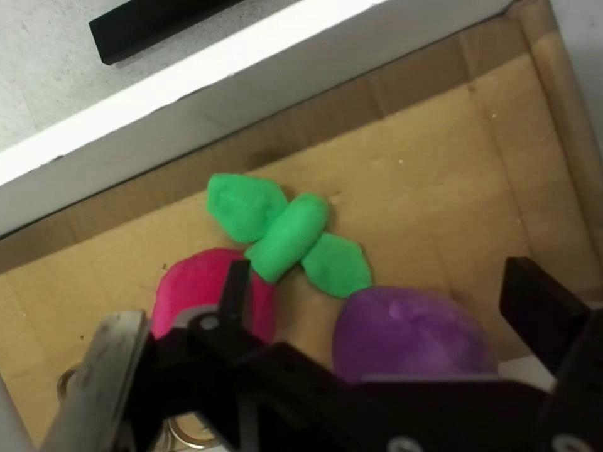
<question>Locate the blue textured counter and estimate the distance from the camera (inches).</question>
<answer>I don't see any blue textured counter in this image.</answer>
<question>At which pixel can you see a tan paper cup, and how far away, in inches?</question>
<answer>I can't tell, because I don't see any tan paper cup.</answer>
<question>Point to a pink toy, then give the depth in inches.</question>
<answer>(178, 285), 8 in</answer>
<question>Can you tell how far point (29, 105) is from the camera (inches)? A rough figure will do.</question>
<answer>31 in</answer>
